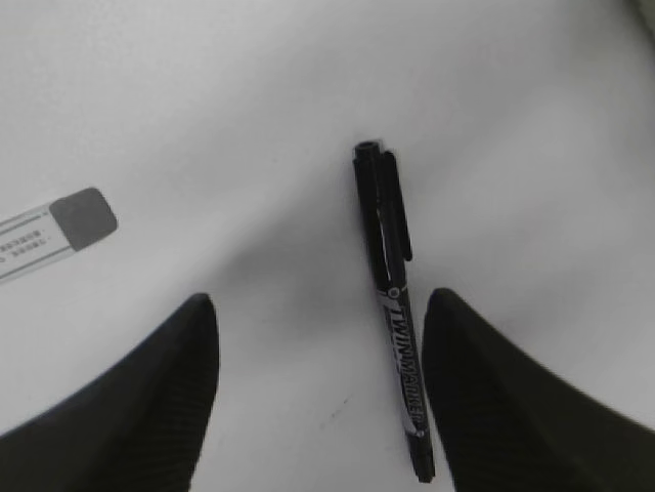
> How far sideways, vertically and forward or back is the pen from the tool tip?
Right: 0.016 m, up: 0.027 m, forward: 0.043 m.
